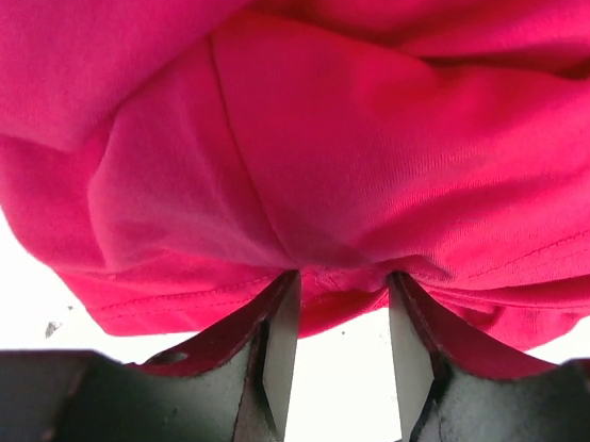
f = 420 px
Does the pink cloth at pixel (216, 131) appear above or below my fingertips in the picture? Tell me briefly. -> The pink cloth at pixel (216, 131) appears above the fingertips in the picture.
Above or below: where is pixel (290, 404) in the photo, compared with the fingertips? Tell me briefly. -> Pixel (290, 404) appears below the fingertips in the photo.
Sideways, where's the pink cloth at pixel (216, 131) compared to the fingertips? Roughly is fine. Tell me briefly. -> Just about 26 mm left.
